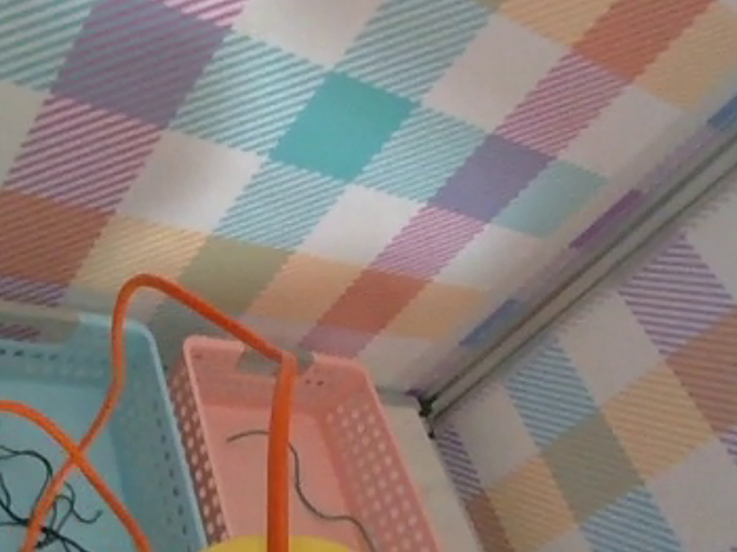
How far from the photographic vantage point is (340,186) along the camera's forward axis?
685mm

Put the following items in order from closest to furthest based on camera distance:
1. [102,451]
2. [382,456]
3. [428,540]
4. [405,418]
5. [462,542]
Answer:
[102,451] → [428,540] → [382,456] → [462,542] → [405,418]

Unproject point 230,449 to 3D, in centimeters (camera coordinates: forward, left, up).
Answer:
(74.5, 12.6, -15.8)

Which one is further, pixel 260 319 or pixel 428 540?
pixel 260 319

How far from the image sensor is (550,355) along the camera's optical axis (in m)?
0.953

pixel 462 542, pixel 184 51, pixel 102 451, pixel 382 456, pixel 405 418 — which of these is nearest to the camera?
pixel 184 51

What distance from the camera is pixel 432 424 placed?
1022 mm

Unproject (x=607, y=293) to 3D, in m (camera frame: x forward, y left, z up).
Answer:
(0.914, -0.252, -0.019)

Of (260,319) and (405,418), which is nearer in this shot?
(260,319)

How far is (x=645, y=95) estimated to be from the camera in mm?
737

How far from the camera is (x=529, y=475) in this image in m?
0.947

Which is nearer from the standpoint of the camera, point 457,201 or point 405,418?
point 457,201

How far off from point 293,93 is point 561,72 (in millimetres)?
225

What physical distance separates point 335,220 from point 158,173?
17.5cm

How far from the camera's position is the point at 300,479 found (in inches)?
30.68

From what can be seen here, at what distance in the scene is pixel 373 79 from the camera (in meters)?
0.605

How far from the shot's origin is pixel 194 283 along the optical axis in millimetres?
712

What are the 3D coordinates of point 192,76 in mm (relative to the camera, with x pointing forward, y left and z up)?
(542, 117, 133)

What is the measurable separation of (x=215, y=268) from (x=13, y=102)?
0.248 meters

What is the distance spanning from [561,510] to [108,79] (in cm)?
66.0

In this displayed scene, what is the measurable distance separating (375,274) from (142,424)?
27.2 cm

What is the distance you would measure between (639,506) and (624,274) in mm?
234

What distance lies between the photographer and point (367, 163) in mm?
674
